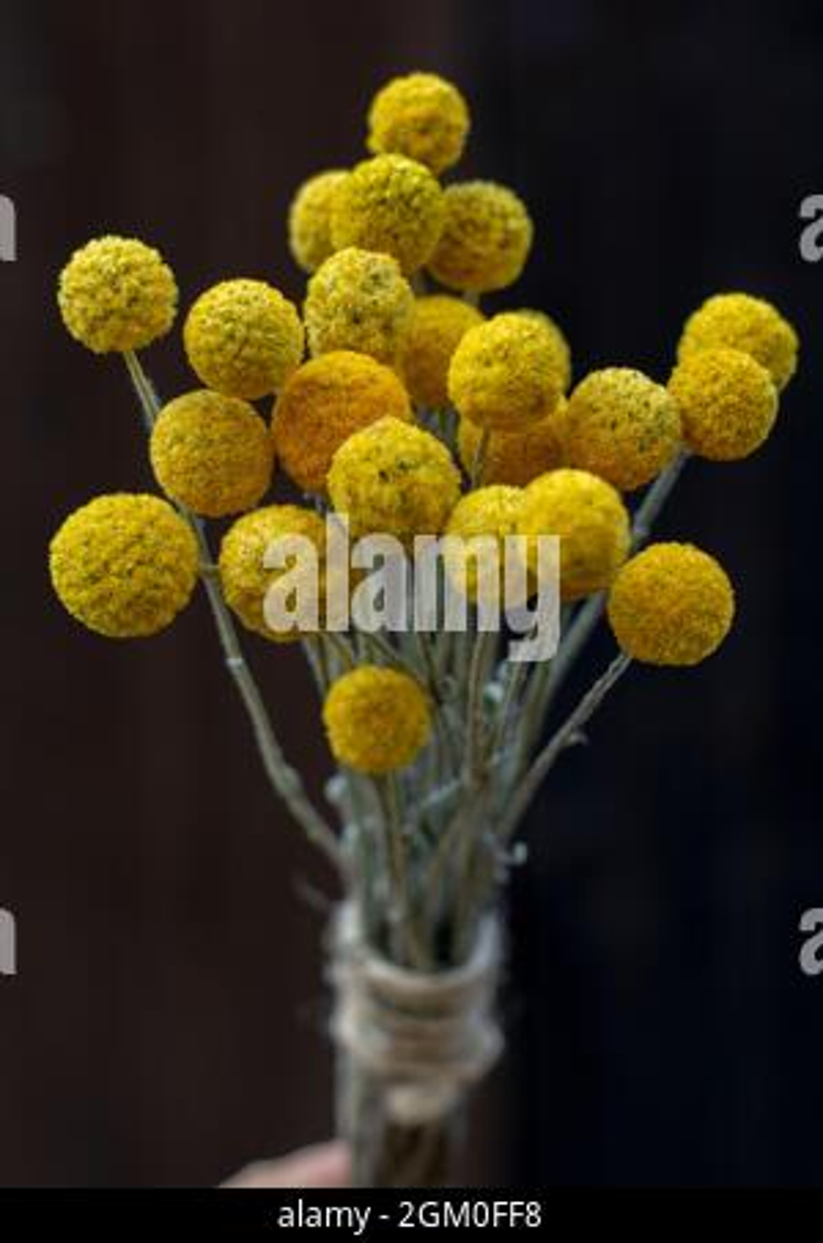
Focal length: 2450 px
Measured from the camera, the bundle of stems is 55.4 cm away.
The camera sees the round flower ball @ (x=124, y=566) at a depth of 47.0 cm.
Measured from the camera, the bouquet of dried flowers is 46.5 cm away.
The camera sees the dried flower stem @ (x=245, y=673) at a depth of 52.1 cm.
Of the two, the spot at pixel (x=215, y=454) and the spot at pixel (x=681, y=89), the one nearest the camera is the spot at pixel (x=215, y=454).
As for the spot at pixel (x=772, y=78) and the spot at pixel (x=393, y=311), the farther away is the spot at pixel (x=772, y=78).
